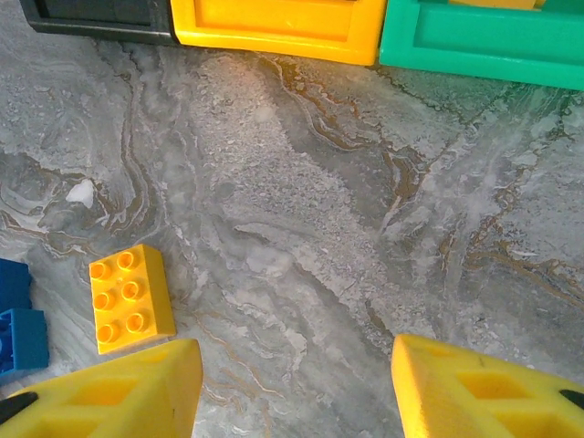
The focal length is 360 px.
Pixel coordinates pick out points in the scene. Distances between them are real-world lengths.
- distance from the spot at [438, 334] to the spot at [111, 91]: 259 millimeters.
- depth at the spot at [513, 317]: 159 millimeters.
- distance camera to the spot at [535, 379]: 67 millimeters.
